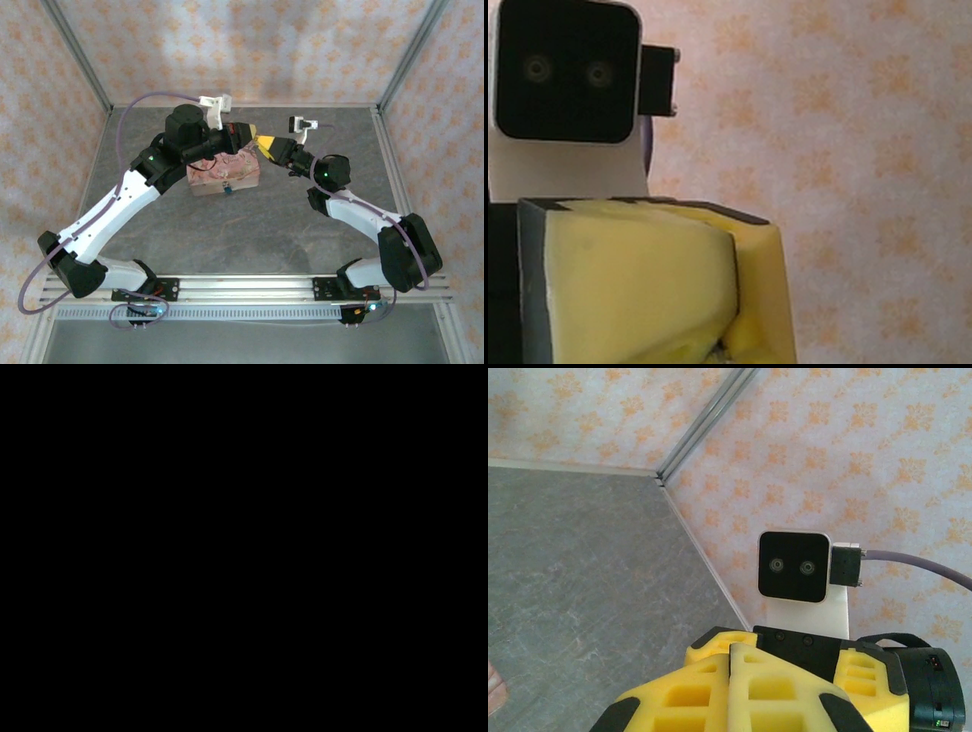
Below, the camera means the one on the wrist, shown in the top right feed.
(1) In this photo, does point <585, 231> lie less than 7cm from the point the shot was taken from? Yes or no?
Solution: no
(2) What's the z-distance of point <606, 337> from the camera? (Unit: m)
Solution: 0.10m
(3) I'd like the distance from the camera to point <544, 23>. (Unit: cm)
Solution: 16cm
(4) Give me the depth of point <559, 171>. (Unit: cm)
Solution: 18cm
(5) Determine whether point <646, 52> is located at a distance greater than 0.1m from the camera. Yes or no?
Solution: yes
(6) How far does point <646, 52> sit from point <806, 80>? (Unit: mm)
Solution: 573mm
